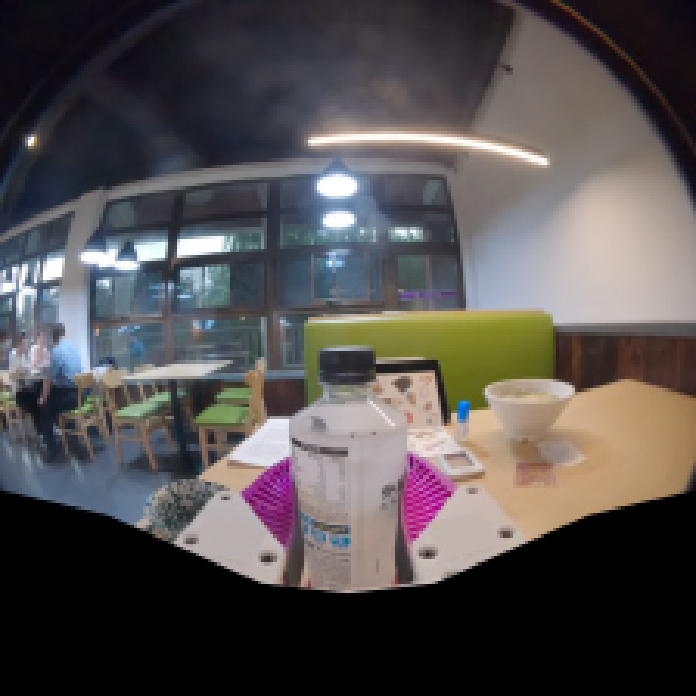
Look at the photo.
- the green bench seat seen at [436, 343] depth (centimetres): 122
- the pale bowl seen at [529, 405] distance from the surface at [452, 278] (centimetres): 277
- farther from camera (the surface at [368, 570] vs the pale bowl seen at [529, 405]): pale bowl seen at [529, 405]
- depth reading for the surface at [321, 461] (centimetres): 10
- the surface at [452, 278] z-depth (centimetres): 286
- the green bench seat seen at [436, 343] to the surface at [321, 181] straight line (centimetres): 146
